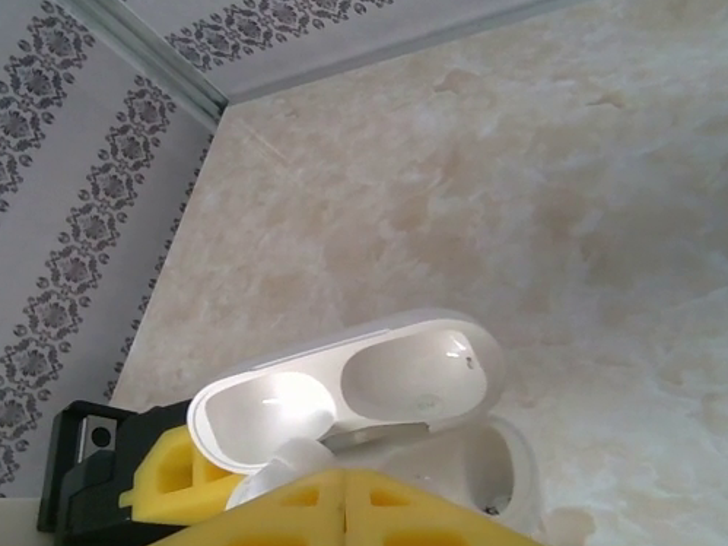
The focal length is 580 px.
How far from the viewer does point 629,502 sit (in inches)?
12.64

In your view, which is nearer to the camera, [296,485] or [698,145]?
[296,485]

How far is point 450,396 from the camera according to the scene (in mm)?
105

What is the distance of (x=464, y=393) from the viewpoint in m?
0.104

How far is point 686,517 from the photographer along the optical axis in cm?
30.4

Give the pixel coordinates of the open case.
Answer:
(496,473)

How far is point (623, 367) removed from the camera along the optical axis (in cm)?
35.5

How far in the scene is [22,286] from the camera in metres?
0.640

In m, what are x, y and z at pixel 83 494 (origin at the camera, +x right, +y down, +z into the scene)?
(-0.068, 0.054, 0.136)

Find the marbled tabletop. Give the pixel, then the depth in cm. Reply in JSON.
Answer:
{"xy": [562, 174], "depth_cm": 44.0}

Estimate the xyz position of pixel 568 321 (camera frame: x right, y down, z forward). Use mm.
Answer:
(136, 33, 388)

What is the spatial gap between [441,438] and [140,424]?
73mm

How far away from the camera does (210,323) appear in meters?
0.603

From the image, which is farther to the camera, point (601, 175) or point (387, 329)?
point (601, 175)

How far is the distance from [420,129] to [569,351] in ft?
0.873

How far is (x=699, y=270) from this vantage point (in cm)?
35.5

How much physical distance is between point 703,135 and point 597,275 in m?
0.118

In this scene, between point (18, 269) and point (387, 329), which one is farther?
point (18, 269)

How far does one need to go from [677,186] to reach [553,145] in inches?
3.98
